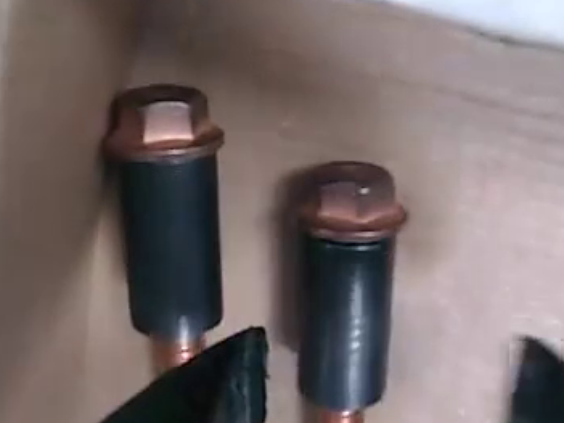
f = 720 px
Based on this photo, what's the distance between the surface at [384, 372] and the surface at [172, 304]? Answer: 4.4 centimetres
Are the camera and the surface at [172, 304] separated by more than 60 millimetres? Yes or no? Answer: yes
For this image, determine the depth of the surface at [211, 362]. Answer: 11.7 centimetres
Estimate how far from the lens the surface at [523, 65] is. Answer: 13.2 centimetres
